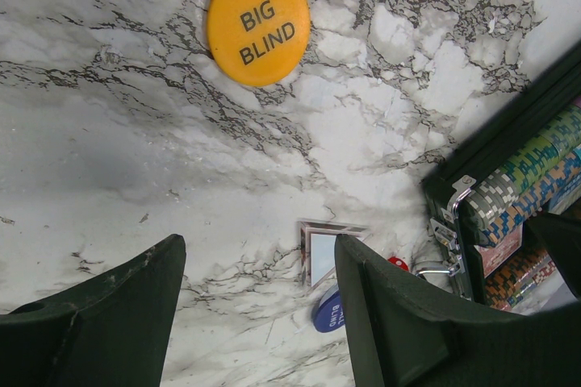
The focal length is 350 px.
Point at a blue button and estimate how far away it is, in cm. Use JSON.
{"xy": [328, 310], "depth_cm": 29.0}
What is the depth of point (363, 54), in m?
0.19
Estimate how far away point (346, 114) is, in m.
0.20
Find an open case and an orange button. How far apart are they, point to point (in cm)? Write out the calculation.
Open case: pixel (514, 125), depth ≈ 25.8 cm
Orange button: pixel (258, 39), depth ≈ 15.2 cm
Gap across the image ≈ 18.5 cm
Depth gap = 25.8 − 15.2 = 10.6 cm
Total distance = √(gap across the image² + depth gap²) = √(18.5² + 10.6²) = 21.3 cm
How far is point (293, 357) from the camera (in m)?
0.32
